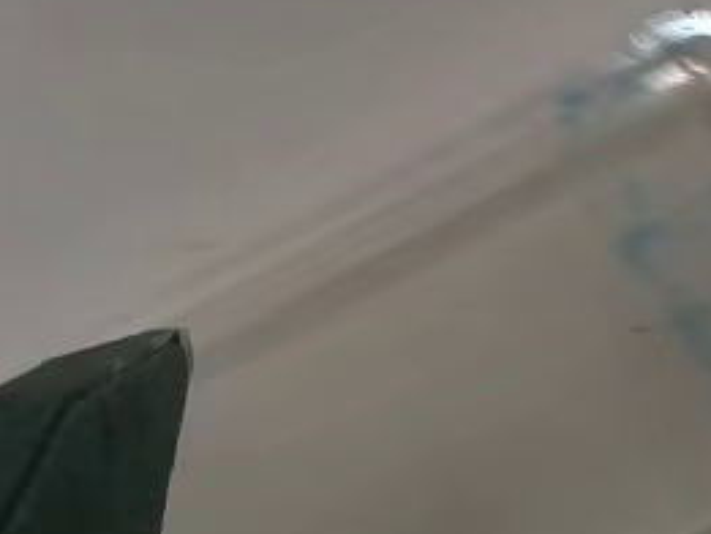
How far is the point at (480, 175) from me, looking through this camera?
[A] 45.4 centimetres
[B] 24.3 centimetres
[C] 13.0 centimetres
[C] 13.0 centimetres
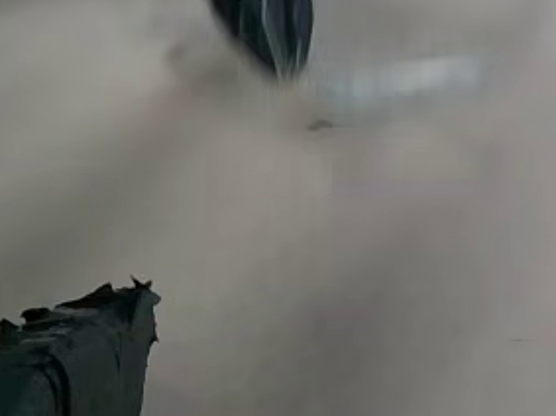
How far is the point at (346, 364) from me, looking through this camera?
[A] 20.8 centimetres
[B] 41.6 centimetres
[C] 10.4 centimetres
[A] 20.8 centimetres
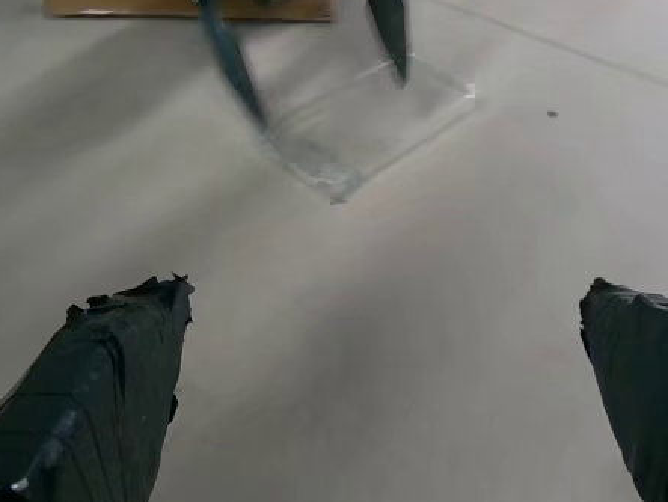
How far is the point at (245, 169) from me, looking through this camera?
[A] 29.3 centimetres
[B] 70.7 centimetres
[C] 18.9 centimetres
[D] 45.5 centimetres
[A] 29.3 centimetres
